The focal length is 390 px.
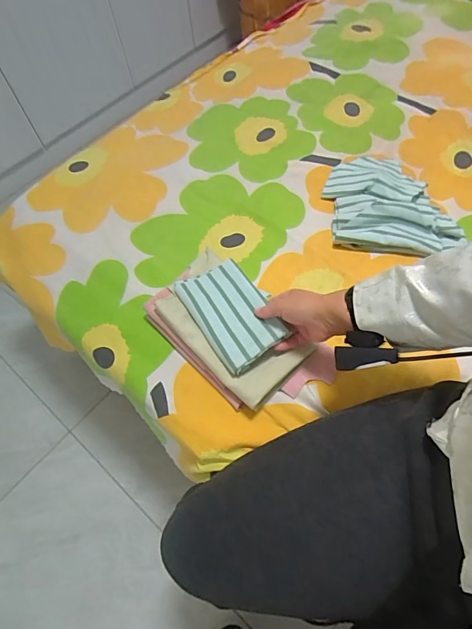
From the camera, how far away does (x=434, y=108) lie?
894 millimetres

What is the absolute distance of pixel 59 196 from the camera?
2.799ft

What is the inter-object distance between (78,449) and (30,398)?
241mm

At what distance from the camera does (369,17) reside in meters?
1.121

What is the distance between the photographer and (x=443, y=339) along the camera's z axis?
1.325 feet

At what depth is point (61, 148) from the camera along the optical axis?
67.37 inches

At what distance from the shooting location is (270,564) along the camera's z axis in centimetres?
42.3

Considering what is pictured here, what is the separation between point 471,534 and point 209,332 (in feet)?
1.265

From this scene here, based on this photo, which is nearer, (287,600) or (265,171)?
(287,600)

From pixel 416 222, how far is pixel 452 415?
414 mm

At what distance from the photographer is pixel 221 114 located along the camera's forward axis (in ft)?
3.086

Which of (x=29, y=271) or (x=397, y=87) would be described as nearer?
(x=29, y=271)

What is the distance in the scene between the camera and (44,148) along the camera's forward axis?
165.0 centimetres

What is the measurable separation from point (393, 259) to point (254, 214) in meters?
0.268

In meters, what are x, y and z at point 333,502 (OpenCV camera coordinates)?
(0.103, 0.198, 0.411)

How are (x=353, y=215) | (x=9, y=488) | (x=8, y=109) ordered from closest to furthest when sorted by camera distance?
(x=353, y=215)
(x=9, y=488)
(x=8, y=109)

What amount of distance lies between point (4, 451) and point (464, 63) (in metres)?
1.568

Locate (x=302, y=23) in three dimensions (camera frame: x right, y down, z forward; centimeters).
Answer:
(20.4, -88.6, 119.1)

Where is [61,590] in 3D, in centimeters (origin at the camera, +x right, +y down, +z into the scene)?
(-40.0, 63.2, 89.5)

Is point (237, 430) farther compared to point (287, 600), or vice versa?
point (237, 430)

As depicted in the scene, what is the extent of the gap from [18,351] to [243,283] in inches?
37.75

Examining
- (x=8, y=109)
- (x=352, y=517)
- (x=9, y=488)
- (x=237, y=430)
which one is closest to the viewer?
(x=352, y=517)

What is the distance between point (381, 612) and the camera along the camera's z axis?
38.8 cm
